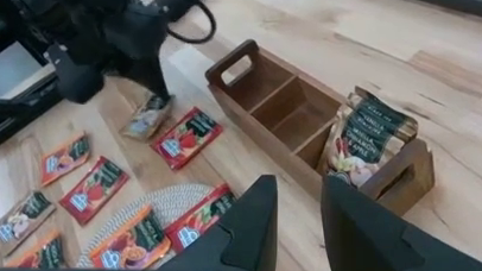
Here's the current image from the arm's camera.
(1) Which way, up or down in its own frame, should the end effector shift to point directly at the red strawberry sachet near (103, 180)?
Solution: down
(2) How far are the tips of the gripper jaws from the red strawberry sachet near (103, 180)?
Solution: 41.7 centimetres
